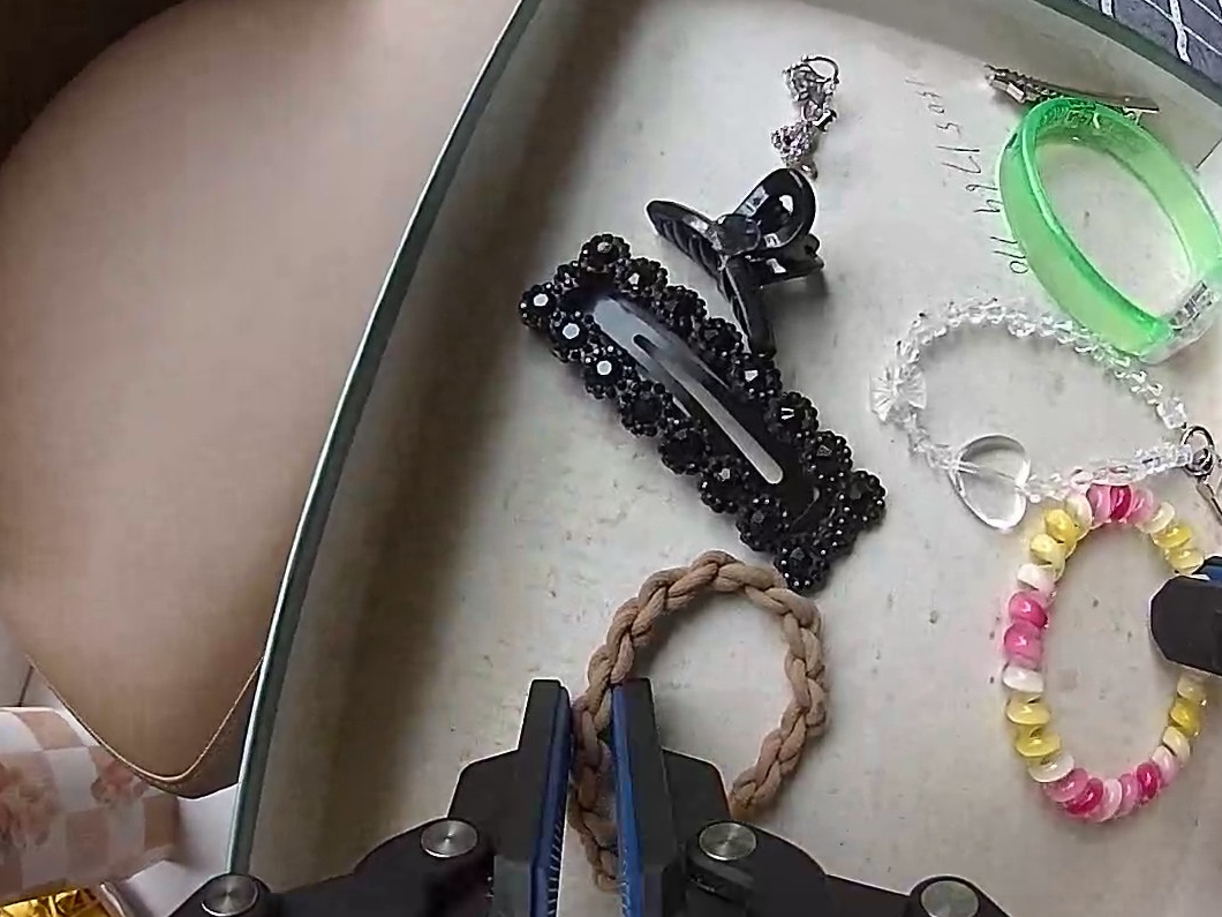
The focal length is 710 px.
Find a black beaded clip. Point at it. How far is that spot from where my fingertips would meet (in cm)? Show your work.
Where the fingertips would meet: at (594, 705), depth: about 13.1 cm
Black beaded clip: at (686, 383), depth: about 13.4 cm
Forward = object depth - fingertip depth = 13.4 - 13.1 = 0.3 cm
Right of the fingertips: about 1.8 cm
Down from the fingertips: about -6.1 cm
Distance = sqrt(forward^2 + right^2 + down^2) = sqrt(0.3^2 + 1.8^2 + (-6.1)^2) = 6.4 cm
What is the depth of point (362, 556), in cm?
12.3
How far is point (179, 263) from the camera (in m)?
0.295
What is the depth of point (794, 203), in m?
0.125
